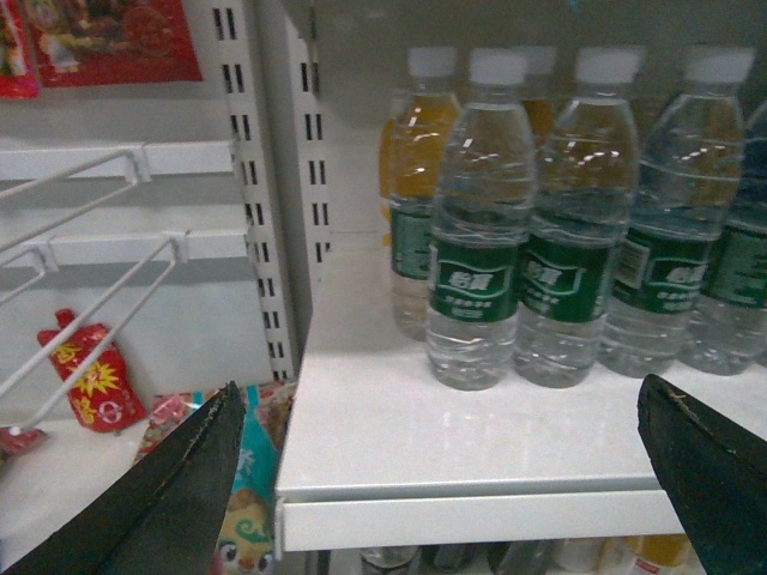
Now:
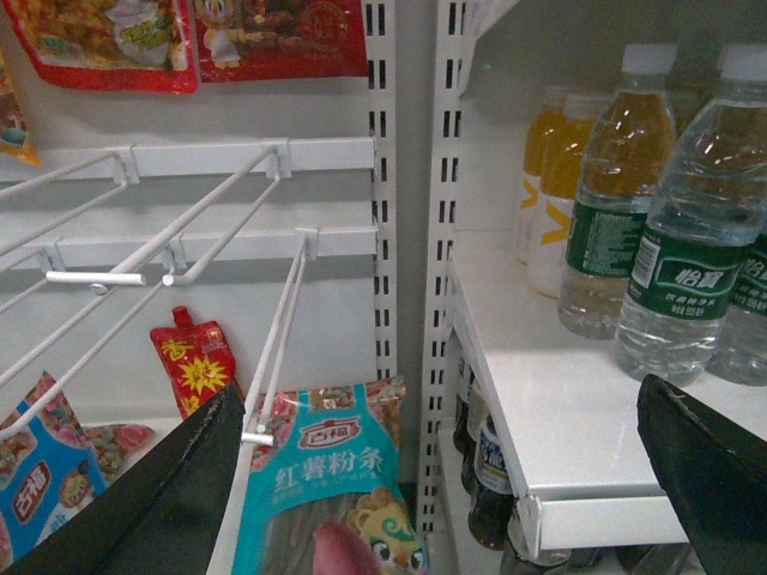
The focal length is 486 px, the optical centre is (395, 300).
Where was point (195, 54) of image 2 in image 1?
[33, 59]
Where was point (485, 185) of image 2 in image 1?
[356, 187]
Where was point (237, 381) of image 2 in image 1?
[129, 383]
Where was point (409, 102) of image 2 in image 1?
[272, 106]
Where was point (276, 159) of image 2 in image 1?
[131, 164]
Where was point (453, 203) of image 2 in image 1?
[325, 205]
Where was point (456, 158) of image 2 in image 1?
[322, 161]
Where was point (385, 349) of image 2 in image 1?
[279, 350]
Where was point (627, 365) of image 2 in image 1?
[433, 368]
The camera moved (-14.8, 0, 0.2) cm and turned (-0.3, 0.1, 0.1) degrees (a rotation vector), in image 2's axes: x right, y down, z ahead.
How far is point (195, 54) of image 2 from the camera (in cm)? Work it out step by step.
Match in image 1: (33, 59)
Lens distortion: small
With the camera's turn undone = (33, 59) rotated by (0.3, -0.1, -0.1) degrees = (30, 56)
Disparity in x = 30 - 195 = -165 px
Pixels from centre = 30 - 395 = -365 px
Depth = (focal length × move right - pixels from centre × move ahead) / disparity = (486 × (-14.8) - (-365) × 0.2) / (-165) = (-7192.8 - (-73)) / (-165) = -7119.8 / (-165) = 43.2 cm
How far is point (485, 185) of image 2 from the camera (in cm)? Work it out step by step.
Match in image 1: (356, 187)
Lens distortion: small
With the camera's turn undone = (356, 187) rotated by (0.3, -0.1, -0.1) degrees = (355, 184)
Disparity in x = 355 - 485 = -130 px
Pixels from centre = 355 - 395 = -40 px
Depth = (focal length × move right - pixels from centre × move ahead) / disparity = (486 × (-14.8) - (-40) × 0.2) / (-130) = (-7192.8 - (-8)) / (-130) = -7184.8 / (-130) = 55.3 cm
